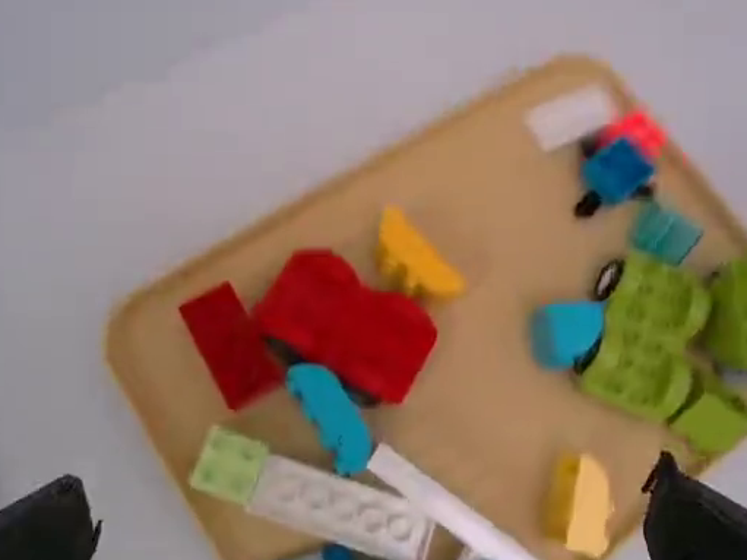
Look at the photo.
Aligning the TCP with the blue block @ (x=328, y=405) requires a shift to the left.
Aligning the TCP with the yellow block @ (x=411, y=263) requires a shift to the right.
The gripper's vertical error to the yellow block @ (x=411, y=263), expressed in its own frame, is 51 millimetres down.
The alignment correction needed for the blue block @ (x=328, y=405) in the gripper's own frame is 21 millimetres left and 106 millimetres down.
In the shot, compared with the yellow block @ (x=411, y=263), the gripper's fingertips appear lower.
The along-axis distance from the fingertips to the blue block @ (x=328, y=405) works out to 169 millimetres.
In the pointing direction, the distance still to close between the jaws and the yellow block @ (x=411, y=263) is 226 millimetres.
